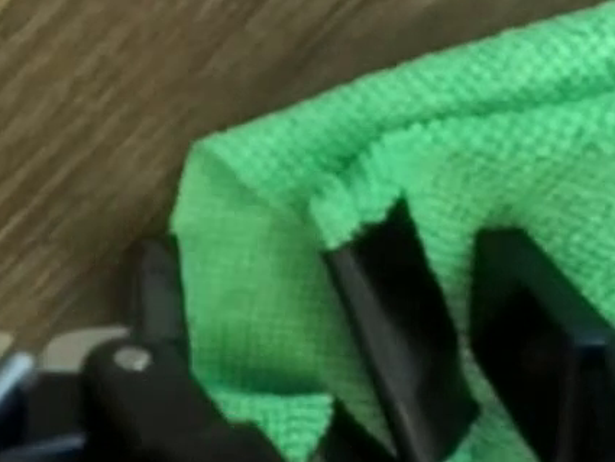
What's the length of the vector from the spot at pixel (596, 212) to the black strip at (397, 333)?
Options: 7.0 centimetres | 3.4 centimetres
3.4 centimetres
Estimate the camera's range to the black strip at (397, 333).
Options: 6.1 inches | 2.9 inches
6.1 inches
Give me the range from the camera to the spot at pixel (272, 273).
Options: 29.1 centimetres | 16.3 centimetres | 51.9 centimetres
16.3 centimetres
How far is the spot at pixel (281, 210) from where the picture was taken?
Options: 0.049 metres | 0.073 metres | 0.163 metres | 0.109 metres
0.163 metres
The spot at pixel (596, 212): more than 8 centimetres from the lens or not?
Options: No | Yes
Yes
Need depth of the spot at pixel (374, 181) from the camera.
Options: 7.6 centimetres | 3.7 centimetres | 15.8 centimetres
15.8 centimetres
